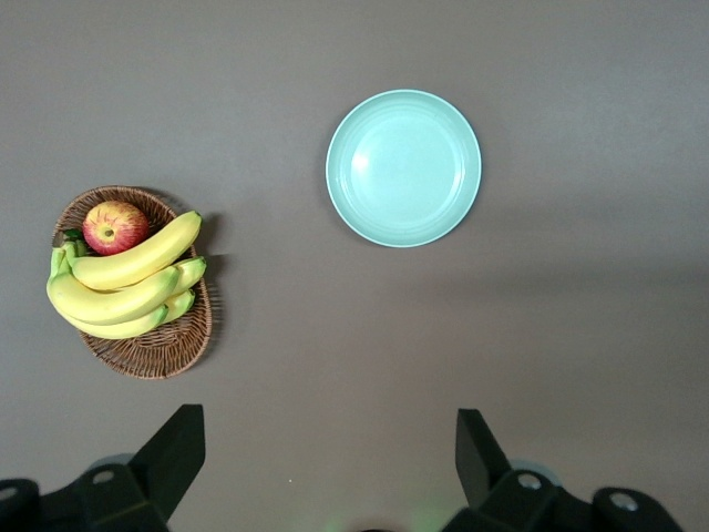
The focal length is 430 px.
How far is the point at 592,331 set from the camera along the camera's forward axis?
1.994ft

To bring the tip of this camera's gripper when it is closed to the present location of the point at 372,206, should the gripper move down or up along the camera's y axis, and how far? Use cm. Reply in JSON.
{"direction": "up", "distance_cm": 14.9}

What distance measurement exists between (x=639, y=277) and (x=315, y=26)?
0.55 metres

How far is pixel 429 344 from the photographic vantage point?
624mm

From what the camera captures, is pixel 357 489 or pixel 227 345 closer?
pixel 227 345

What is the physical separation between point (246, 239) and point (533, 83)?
433 millimetres

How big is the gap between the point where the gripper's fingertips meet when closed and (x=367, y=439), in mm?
537

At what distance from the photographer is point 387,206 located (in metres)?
0.58

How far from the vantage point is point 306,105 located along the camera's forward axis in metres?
0.56

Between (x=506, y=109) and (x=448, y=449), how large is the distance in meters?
0.50

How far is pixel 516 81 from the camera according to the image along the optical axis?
1.786 feet

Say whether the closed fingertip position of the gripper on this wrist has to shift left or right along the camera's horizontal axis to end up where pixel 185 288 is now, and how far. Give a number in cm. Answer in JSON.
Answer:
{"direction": "left", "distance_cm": 21.7}

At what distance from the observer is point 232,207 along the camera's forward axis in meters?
0.60

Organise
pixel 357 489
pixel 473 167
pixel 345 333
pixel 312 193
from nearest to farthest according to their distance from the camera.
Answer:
pixel 473 167 → pixel 312 193 → pixel 345 333 → pixel 357 489

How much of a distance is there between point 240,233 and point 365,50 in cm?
29.3

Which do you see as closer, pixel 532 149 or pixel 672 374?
pixel 532 149

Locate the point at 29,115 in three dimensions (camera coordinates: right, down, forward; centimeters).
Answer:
(-45.0, -21.2, 58.3)

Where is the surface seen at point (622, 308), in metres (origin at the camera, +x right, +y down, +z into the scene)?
(0.371, 0.053, 0.599)

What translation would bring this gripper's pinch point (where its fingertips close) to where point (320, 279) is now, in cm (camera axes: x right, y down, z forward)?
(-4.3, -4.9, 44.8)

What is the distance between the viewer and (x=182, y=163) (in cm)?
58.8

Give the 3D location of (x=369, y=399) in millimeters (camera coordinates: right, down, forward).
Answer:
(17, 194, 648)

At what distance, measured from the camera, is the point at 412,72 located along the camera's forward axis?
0.55m

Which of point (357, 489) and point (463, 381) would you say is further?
point (357, 489)

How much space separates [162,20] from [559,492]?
2.158 ft

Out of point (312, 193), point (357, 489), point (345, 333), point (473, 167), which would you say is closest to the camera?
point (473, 167)

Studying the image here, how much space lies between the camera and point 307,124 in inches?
22.37

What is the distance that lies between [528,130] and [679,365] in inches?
15.87
